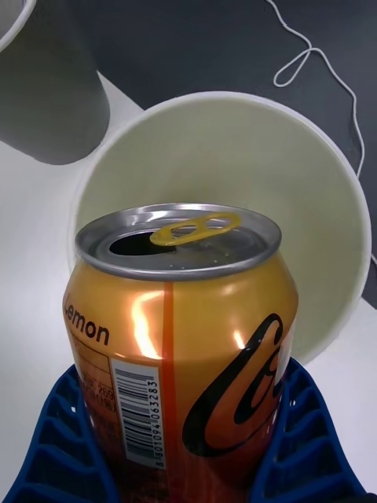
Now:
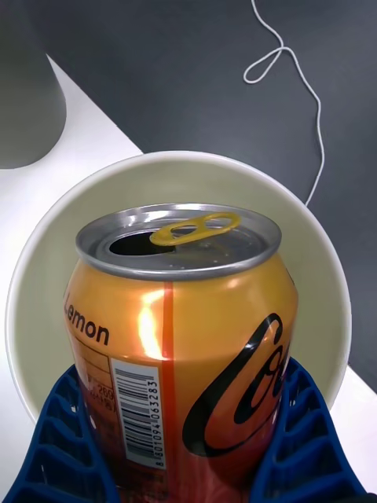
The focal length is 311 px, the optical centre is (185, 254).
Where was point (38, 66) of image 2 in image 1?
[87, 67]
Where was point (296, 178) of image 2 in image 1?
hidden
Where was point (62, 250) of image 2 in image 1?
[111, 192]
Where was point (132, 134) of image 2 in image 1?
hidden
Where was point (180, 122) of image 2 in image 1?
hidden
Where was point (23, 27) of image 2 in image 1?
[76, 34]
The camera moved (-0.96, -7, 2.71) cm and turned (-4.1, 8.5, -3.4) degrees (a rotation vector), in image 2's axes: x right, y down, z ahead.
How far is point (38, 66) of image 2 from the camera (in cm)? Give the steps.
In image 1: (87, 67)
Lens distortion: small
With the camera's turn undone = (87, 67) rotated by (4.1, -8.5, 3.4) degrees = (40, 15)
Disparity in y = 15 - 66 = -51 px
Pixels from centre = 15 - 254 = -239 px
Depth = (focal length * move down - pixels from centre * move ahead) / disparity = (311 * (-7) - (-239) * 2.71) / (-51) = (-2177 - (-647.69)) / (-51) = -1529.31 / (-51) = 30.0 cm
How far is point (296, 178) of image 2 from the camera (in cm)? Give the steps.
In image 1: hidden, so can't triangulate
Depth ≈ 53.7 cm
